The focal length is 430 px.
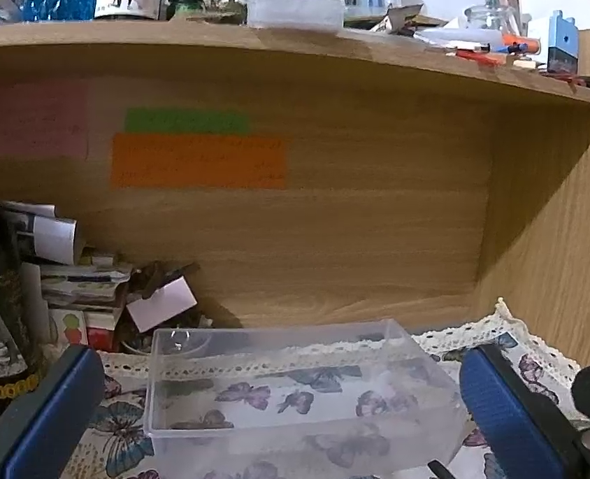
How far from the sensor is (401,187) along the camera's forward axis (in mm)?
565

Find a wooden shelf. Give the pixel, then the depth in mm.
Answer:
(213, 44), 259 mm

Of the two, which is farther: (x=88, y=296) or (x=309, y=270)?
(x=309, y=270)

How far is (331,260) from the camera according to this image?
568mm

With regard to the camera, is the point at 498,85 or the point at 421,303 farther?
the point at 421,303

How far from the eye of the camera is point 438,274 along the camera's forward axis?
0.62 m

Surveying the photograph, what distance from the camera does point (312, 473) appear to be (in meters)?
0.31

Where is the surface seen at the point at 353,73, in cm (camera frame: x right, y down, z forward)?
(5.5, -15.4, 37.7)

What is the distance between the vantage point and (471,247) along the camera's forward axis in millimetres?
625

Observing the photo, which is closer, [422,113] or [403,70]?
[403,70]

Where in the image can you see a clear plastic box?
(297,397)

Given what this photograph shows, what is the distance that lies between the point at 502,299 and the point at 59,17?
629 millimetres

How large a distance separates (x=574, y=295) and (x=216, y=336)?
42.4 centimetres

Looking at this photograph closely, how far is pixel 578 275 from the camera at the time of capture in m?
0.44

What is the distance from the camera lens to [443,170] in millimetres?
576

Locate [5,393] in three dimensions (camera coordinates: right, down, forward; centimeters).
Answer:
(-25.2, 13.8, 29.8)

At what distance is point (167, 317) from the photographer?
0.45 metres

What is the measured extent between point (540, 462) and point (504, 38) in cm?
41.9

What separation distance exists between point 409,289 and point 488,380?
0.53m
